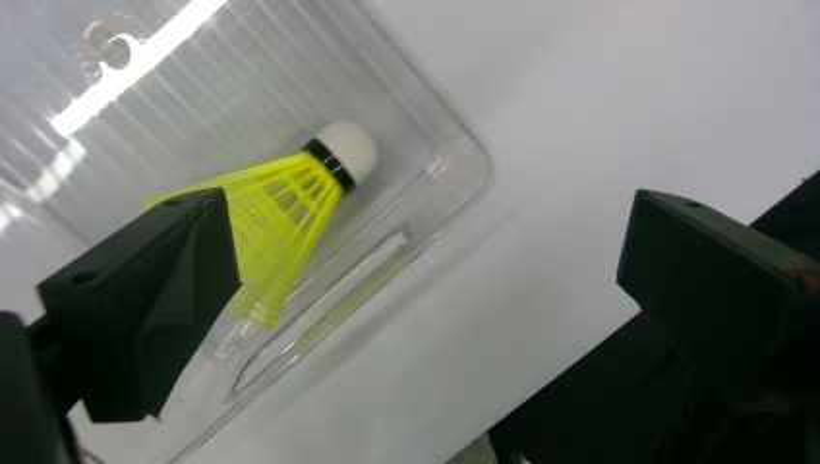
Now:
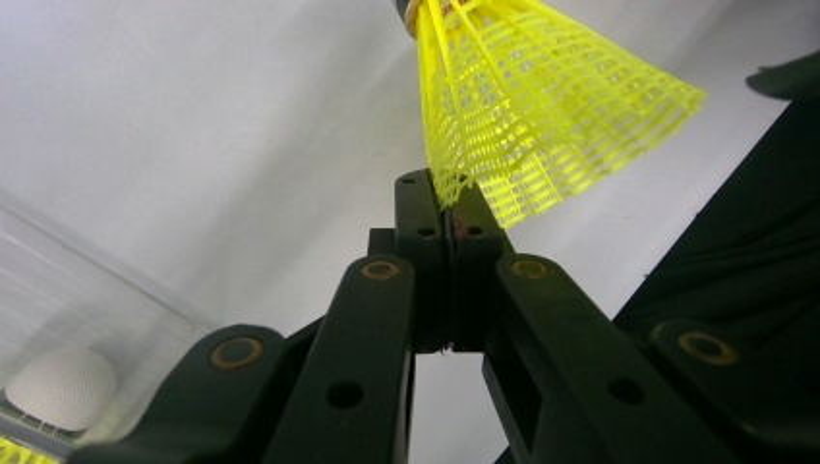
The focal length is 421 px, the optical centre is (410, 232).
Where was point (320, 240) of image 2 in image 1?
[540, 83]
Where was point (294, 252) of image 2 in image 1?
[519, 89]
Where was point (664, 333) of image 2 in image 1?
on the gripper
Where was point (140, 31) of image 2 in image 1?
out of view
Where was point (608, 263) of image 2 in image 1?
[772, 160]
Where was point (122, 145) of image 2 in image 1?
out of view
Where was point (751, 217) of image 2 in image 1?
out of view
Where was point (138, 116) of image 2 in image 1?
out of view
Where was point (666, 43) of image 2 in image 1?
out of view
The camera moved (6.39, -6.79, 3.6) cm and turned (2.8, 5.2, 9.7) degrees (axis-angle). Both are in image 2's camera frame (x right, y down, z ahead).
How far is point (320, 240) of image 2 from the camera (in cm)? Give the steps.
Match in image 1: (540, 83)
Lens distortion: small
Corrected for the turn = (540, 83) rotated by (-2.8, -5.2, -9.7) degrees = (474, 93)
Shift in x = 474 - 320 = 154 px
Pixels from centre = 474 - 410 = 64 px
Depth = (focal length * move right - pixels from centre * move ahead) / shift = (421 * 6.39 - 64 * 3.6) / 154 = (2690.19 - 230.4) / 154 = 2459.79 / 154 = 16.0 cm
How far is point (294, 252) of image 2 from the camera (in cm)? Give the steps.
Match in image 1: (519, 89)
Lens distortion: small
Corrected for the turn = (519, 89) rotated by (-2.8, -5.2, -9.7) degrees = (455, 101)
Shift in x = 455 - 294 = 161 px
Pixels from centre = 455 - 410 = 45 px
Depth = (focal length * move right - pixels from centre * move ahead) / shift = (421 * 6.39 - 45 * 3.6) / 161 = (2690.19 - 162) / 161 = 2528.19 / 161 = 15.7 cm
